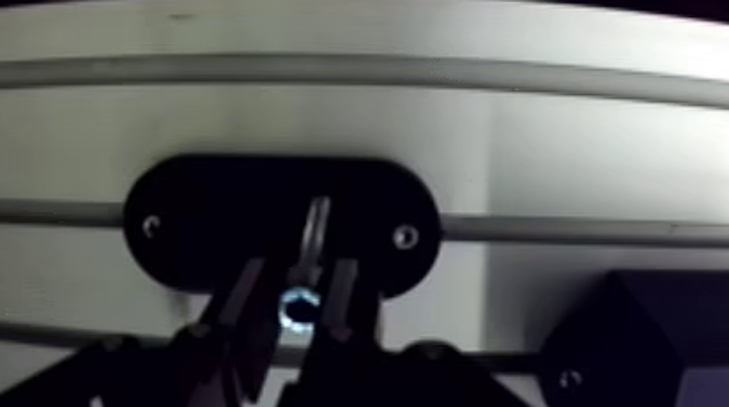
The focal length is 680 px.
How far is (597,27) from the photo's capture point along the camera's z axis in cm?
19.9

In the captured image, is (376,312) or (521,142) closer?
(376,312)

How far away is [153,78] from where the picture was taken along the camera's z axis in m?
0.217

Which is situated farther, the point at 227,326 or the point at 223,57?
the point at 223,57

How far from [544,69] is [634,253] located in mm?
70

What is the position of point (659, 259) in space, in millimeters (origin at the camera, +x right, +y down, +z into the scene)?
(101, 19, 218)

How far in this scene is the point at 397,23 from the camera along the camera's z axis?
203 millimetres

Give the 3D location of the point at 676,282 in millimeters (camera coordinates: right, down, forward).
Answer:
(103, 26, 207)

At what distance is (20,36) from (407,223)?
150mm

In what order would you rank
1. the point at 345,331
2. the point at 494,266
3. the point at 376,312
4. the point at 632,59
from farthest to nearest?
the point at 494,266
the point at 632,59
the point at 376,312
the point at 345,331

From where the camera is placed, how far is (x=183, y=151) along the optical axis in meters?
0.219

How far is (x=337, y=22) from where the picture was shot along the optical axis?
204 mm

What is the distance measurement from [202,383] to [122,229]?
114 millimetres

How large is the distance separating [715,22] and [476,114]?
87 mm

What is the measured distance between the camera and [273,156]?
0.216 m

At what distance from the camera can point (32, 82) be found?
220 millimetres

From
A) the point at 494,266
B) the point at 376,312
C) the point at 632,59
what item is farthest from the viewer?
the point at 494,266

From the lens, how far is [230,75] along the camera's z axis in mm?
216

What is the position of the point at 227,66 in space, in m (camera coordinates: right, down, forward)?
(-0.045, -0.045, 0.215)

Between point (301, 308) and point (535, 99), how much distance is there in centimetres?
9.8

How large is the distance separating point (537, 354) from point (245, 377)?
0.417 feet

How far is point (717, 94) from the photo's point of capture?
20.6 centimetres

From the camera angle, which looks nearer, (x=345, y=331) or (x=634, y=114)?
(x=345, y=331)
